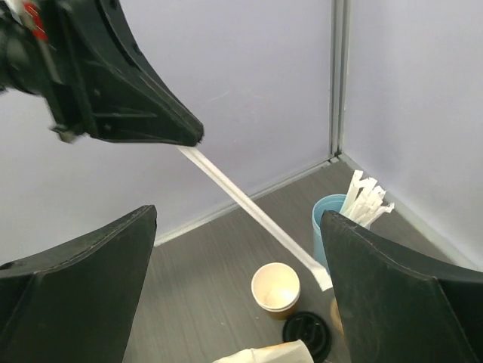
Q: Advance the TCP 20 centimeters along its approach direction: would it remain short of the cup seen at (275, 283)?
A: No
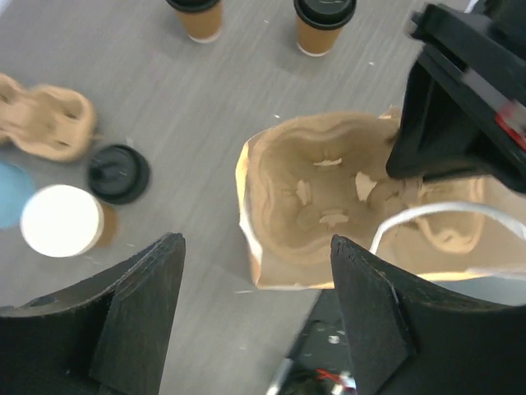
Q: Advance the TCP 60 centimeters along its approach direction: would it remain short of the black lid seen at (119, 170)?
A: No
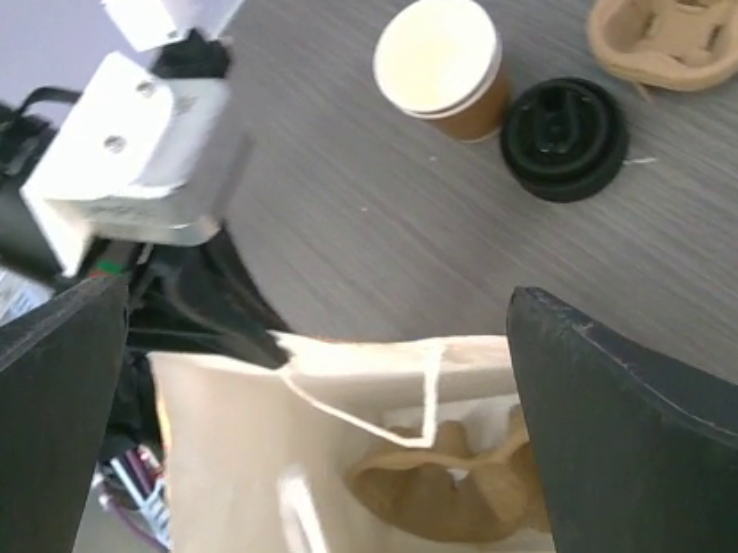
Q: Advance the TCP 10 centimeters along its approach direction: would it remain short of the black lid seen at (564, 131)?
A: Yes
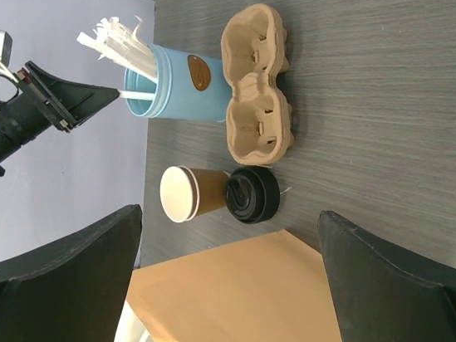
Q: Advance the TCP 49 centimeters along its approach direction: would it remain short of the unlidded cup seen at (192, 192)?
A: No
